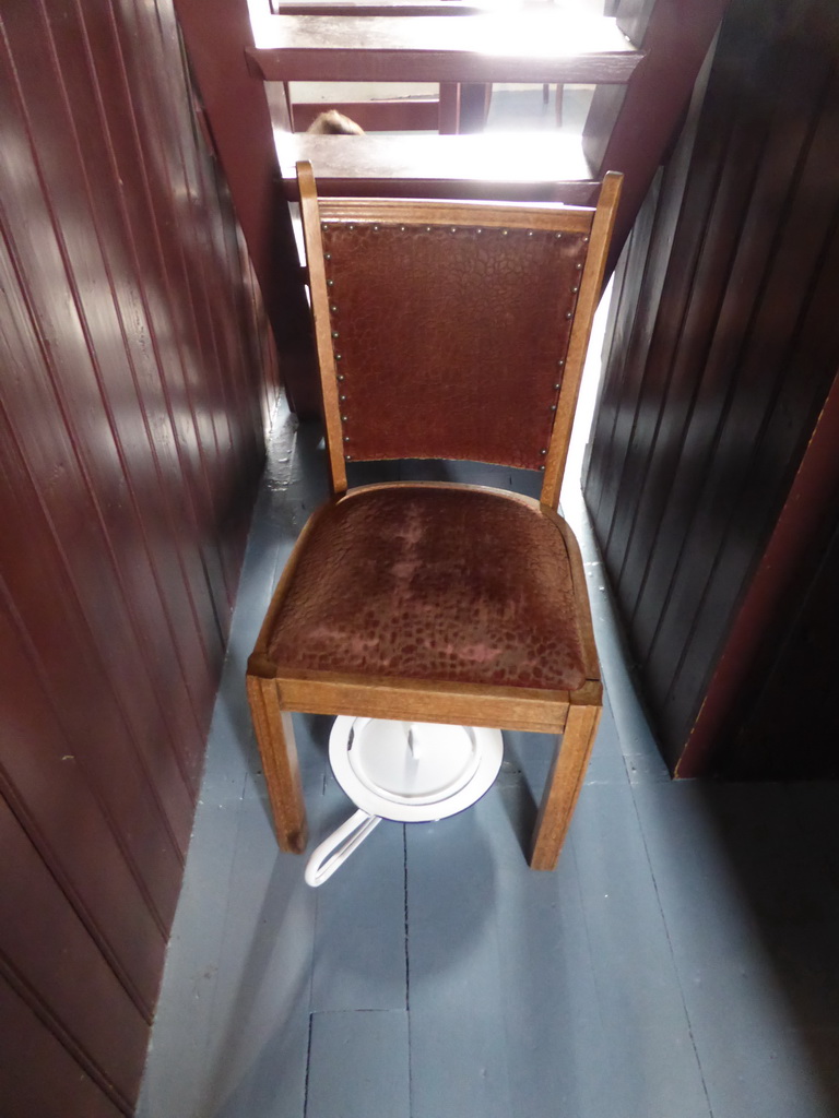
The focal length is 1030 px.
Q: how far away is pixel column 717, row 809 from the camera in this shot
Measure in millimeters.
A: 1700 millimeters
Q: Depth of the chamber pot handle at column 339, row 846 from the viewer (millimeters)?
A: 1635 millimeters
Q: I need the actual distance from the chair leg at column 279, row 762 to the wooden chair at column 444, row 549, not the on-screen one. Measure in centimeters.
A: 39.0 centimeters
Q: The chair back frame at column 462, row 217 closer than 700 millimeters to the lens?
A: no
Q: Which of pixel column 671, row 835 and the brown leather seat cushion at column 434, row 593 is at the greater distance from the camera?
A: pixel column 671, row 835
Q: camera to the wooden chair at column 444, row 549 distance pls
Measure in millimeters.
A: 1496 millimeters
